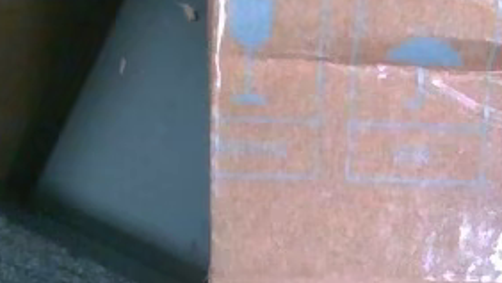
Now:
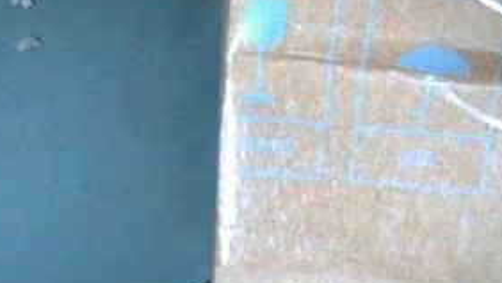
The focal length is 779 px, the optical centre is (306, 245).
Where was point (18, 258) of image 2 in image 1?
[167, 176]
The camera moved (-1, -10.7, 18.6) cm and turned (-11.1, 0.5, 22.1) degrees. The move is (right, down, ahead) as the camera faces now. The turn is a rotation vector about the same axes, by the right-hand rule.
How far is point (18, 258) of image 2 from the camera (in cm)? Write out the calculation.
Same point in image 1: (167, 176)
Lens distortion: small
Without the rotation = (167, 176) rotated by (11.1, -0.5, -22.1) degrees = (110, 85)
Parallax in y = 85 - 258 = -173 px
Pixels from centre = 85 - 245 = -160 px
Depth = (focal length * move down - pixels from centre * move ahead) / parallax = (779 * (-10.7) - (-160) * 18.6) / (-173) = (-8335.3 - (-2976)) / (-173) = -5359.3 / (-173) = 31.0 cm
